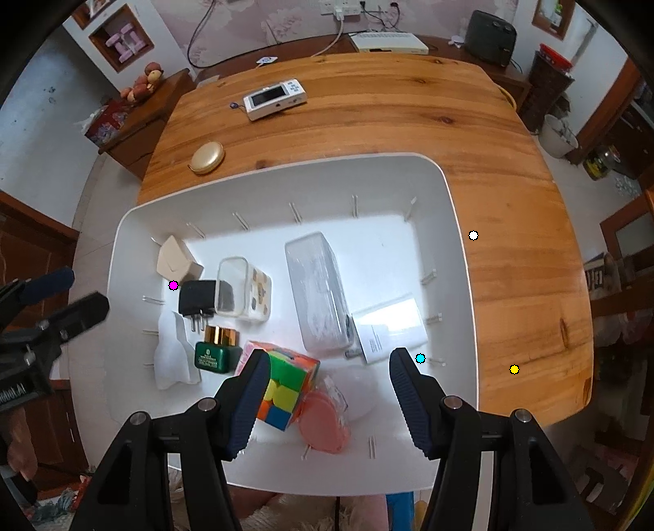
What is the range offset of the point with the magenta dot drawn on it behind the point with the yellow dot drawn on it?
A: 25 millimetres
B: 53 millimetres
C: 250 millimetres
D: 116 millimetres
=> B
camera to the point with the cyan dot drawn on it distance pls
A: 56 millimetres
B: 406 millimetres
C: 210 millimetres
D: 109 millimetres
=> C
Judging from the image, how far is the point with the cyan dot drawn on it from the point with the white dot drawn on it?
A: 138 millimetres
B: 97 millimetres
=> A
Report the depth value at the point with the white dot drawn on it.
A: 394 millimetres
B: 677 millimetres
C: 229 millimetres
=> C
